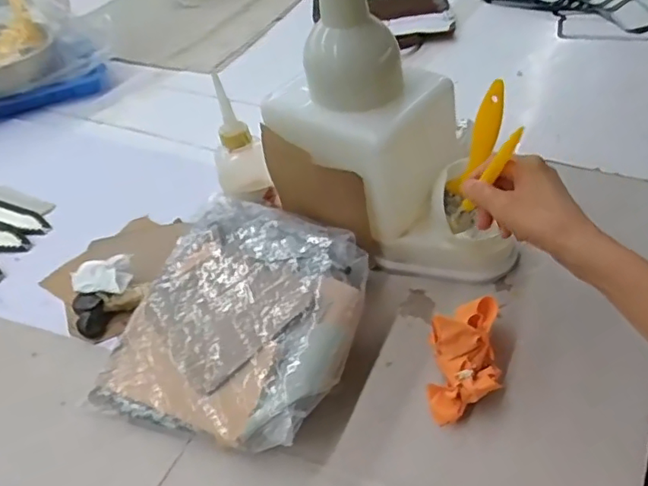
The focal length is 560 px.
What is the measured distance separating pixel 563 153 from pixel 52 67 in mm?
813

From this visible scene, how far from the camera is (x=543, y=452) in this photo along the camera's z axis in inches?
16.26

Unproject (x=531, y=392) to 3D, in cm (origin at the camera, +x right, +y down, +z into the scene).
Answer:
(17.7, 12.8, 45.0)

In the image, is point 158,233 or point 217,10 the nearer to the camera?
point 158,233

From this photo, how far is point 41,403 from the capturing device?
0.546 metres

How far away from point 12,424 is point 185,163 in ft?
1.208

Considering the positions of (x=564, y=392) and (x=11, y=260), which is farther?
(x=11, y=260)

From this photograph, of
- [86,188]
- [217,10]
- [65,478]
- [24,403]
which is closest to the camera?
[65,478]

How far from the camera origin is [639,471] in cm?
37.9

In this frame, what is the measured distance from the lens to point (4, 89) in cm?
93.9

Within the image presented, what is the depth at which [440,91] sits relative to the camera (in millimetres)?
537

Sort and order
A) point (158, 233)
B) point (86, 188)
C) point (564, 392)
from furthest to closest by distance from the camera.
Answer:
1. point (86, 188)
2. point (158, 233)
3. point (564, 392)

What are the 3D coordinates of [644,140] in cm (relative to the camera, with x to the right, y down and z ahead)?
(41.9, -13.7, 67.9)

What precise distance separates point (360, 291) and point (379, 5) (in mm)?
799

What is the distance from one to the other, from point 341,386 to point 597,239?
25.1 centimetres

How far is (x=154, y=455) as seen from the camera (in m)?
0.489

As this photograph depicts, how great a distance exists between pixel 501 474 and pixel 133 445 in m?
0.305

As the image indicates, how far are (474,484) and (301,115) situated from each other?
354 millimetres

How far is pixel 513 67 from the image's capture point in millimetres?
878

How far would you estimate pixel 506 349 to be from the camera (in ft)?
1.594

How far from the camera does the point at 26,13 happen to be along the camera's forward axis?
981 millimetres

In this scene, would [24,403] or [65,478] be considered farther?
[24,403]

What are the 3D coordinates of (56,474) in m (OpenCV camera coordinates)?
(-0.209, 0.188, 0.493)
